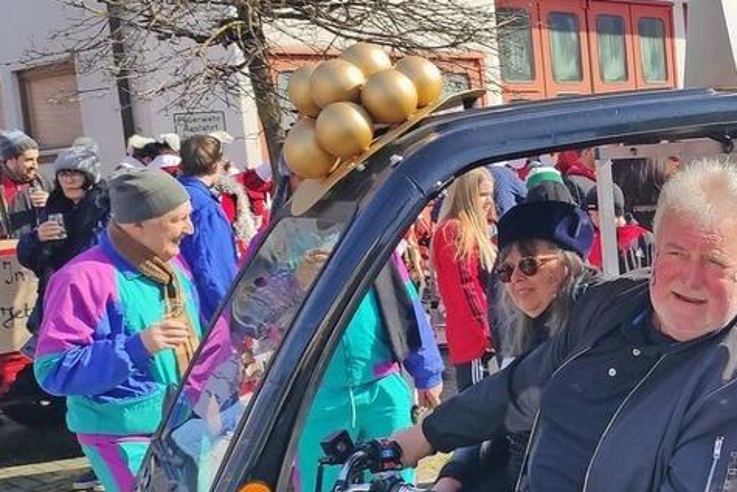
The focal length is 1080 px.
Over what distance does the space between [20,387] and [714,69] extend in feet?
17.0

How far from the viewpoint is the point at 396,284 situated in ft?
12.8

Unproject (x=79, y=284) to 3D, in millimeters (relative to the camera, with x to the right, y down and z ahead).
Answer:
(-922, 124, 3442)

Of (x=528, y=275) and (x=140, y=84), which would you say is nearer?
(x=528, y=275)

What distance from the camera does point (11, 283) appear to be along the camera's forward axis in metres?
6.51

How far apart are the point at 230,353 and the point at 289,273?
226 millimetres

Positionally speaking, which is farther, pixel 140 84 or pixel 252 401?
pixel 140 84

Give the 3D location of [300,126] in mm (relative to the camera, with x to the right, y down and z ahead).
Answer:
(-127, -223, 2021)

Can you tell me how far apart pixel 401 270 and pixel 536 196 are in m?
0.71

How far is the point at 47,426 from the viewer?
7.35m

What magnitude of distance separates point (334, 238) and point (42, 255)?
4344 mm

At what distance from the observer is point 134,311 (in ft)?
11.6

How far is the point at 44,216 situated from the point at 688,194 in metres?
4.73

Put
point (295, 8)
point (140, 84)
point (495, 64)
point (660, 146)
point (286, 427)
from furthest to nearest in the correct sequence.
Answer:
point (495, 64)
point (140, 84)
point (295, 8)
point (660, 146)
point (286, 427)

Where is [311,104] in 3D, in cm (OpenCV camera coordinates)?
(-11, -26, 202)

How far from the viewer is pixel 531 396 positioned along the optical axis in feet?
8.93

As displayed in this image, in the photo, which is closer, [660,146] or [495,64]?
[660,146]

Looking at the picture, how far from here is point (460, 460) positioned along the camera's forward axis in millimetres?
3013

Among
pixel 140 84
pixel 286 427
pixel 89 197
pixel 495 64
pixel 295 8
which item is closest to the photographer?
pixel 286 427

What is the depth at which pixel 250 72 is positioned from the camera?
7.53 metres

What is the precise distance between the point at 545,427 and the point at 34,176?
5602 millimetres

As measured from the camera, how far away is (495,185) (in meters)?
5.66

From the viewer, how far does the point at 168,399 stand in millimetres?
2537
